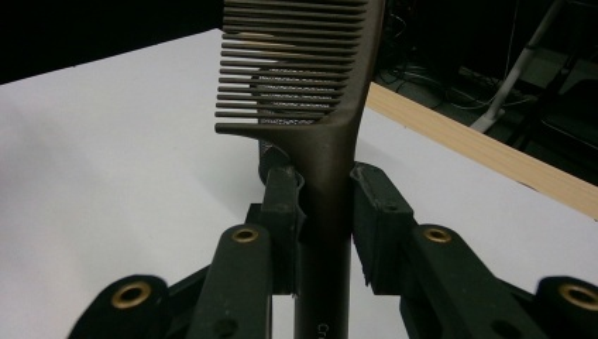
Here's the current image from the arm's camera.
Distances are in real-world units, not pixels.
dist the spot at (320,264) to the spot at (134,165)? 11.0 inches
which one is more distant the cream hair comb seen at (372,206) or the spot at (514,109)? not in this picture
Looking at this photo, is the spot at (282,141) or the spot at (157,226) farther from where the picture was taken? the spot at (157,226)
